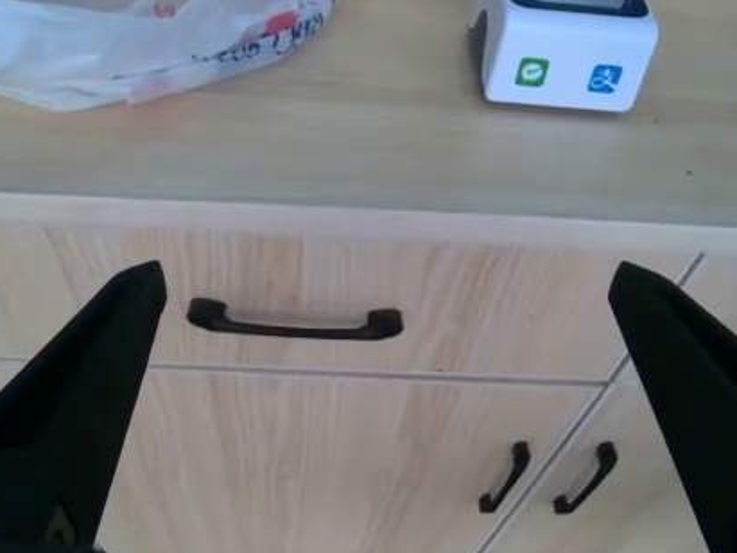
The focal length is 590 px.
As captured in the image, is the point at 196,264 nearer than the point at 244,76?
Yes

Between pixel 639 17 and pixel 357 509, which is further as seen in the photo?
pixel 357 509

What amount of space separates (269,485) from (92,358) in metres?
0.49

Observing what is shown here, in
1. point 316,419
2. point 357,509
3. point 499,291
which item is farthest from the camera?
point 357,509

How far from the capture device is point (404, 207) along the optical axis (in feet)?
1.03

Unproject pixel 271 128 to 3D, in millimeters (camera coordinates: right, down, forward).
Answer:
(-56, -87, 354)

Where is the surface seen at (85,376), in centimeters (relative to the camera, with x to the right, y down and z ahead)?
(-4.4, 1.6, 9.2)

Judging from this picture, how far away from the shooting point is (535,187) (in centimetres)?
33.7

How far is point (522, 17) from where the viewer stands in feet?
1.18

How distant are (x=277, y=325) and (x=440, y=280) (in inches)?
4.00

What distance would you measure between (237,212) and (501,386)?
239 mm

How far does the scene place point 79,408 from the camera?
88mm

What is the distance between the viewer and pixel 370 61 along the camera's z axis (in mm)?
417

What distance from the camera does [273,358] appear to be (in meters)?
0.40

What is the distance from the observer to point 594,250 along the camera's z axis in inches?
13.25

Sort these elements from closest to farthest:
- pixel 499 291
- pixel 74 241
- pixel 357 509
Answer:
pixel 74 241
pixel 499 291
pixel 357 509

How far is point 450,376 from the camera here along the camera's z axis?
0.42m

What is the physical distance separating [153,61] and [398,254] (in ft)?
0.56

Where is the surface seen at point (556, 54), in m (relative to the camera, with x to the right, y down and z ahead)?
(0.116, -0.135, 0.369)

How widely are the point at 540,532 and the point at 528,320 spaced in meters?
0.38

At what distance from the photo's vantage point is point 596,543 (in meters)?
0.68

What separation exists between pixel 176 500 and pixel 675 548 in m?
0.58
